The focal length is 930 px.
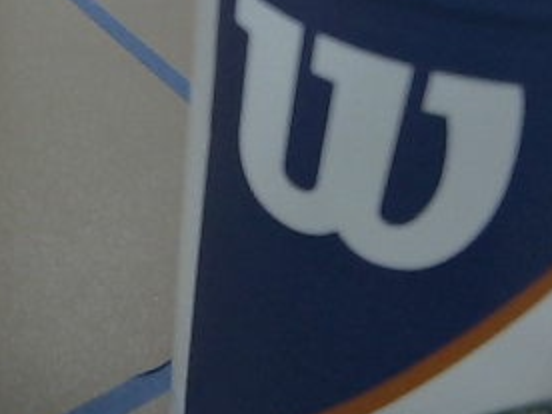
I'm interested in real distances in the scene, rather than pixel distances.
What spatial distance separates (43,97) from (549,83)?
326 millimetres

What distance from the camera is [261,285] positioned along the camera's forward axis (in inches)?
5.42

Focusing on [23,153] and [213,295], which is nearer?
[213,295]

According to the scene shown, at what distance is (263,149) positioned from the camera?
0.121 m

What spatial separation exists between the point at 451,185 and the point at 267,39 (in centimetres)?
2.7

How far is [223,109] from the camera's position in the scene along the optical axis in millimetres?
125

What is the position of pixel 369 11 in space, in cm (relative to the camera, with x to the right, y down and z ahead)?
(1.0, -2.1, 10.0)

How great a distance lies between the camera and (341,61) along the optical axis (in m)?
0.105

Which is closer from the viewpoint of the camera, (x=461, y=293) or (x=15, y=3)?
(x=461, y=293)

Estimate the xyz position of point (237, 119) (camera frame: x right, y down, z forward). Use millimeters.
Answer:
(-5, -12, 123)

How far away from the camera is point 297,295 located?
13.4 centimetres

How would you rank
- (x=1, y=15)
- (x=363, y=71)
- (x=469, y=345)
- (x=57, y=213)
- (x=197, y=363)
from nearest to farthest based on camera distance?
(x=363, y=71), (x=469, y=345), (x=197, y=363), (x=57, y=213), (x=1, y=15)

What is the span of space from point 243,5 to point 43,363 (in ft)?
0.707

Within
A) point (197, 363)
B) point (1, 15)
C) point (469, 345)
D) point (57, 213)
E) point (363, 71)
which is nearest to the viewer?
point (363, 71)

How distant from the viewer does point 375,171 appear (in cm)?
11.3

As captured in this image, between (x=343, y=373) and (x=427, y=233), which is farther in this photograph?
(x=343, y=373)

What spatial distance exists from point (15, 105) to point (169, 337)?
0.140 meters

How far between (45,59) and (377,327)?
321mm

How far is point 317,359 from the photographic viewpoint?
14.0 cm

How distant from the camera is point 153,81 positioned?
1.359 ft

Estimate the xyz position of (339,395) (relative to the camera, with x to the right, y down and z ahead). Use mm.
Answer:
(9, 27, 143)

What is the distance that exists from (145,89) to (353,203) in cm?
30.3

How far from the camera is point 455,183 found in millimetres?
112
